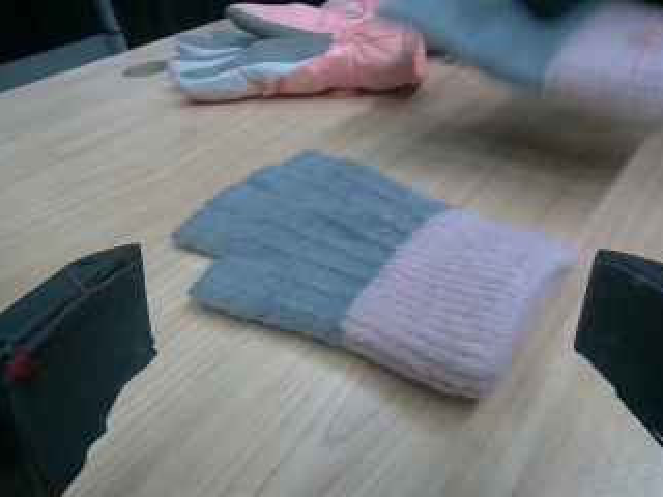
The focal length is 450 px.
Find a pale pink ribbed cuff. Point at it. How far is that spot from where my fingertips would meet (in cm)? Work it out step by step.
Where the fingertips would meet: pixel (359, 278), depth ≈ 11.4 cm
Pale pink ribbed cuff: pixel (444, 309), depth ≈ 14.5 cm
Forward = object depth - fingertip depth = 14.5 - 11.4 = 3.1 cm
Right of the fingertips ≈ 3.0 cm
Down from the fingertips ≈ 1.2 cm
Total distance = √(forward² + right² + down²) = √(3.1² + 3.0² + 1.2²) = 4.5 cm
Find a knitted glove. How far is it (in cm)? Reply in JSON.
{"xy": [367, 268], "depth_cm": 16.9}
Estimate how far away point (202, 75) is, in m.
0.341
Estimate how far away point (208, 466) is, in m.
0.130
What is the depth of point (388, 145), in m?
0.271
